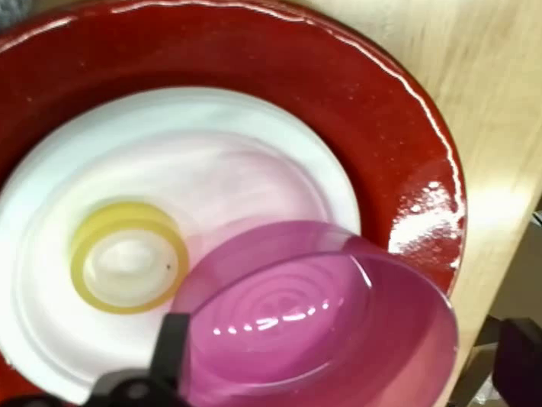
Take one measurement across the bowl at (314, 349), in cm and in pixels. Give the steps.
True size ≈ 11.8 cm
Edge pixels: (187, 277), (431, 403)
Apparent size = √((431 - 187)² + (403 - 277)²) = 275 px
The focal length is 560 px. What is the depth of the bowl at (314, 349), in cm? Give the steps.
Depth = focal length × true size / apparent size = 560 × 11.8 / 275 = 24.0 cm
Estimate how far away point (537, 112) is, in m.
0.258
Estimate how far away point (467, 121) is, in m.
0.251
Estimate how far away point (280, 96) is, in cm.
20.2
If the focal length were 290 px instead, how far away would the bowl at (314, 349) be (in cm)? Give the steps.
Depth = focal length × true size / apparent size = 290 × 11.8 / 275 = 12.4 cm
